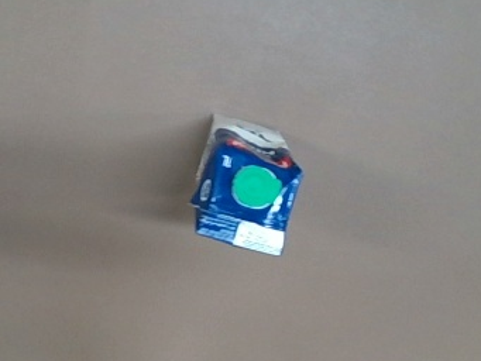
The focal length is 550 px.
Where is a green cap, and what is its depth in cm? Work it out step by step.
Location: (254, 185)
Edges: (233, 186), (281, 186)
Apparent size = 281 - 233 = 48 px
Physical size ≈ 3.7 cm
Distance = focal length * physical size / apparent size = 550 * 3.7 / 48 = 42.4 cm
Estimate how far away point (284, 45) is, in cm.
58.4
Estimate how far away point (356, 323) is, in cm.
67.1
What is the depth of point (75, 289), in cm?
64.6
